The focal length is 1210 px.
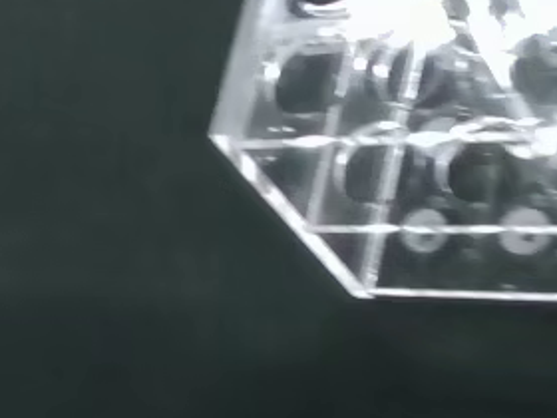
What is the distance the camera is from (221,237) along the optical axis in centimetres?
32.0

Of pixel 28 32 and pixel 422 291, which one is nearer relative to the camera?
pixel 422 291

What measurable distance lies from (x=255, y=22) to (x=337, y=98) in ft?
0.088

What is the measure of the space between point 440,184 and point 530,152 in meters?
0.023

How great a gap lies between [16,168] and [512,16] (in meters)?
0.173

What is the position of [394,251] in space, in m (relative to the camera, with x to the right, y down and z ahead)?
(0.028, 0.010, 0.293)

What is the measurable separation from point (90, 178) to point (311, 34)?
112mm

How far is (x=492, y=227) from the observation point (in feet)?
0.929

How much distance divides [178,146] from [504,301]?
110mm

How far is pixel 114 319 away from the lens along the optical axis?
0.321 meters

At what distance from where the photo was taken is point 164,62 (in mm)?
360

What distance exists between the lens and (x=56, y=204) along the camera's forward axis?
0.351m

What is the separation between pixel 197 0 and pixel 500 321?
0.147 m

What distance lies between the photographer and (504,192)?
285 mm

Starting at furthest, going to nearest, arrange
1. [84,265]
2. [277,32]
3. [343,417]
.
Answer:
[84,265], [343,417], [277,32]

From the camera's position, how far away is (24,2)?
401 millimetres

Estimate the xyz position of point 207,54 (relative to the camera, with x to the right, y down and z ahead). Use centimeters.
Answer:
(-2.0, -4.4, 35.4)

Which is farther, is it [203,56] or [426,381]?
[203,56]

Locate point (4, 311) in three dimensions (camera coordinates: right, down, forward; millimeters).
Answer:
(-77, 29, 340)

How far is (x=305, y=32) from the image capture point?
0.259 meters

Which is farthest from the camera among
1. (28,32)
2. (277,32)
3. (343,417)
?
(28,32)

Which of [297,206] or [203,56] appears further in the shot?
[203,56]

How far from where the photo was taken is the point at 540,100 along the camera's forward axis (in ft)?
0.858
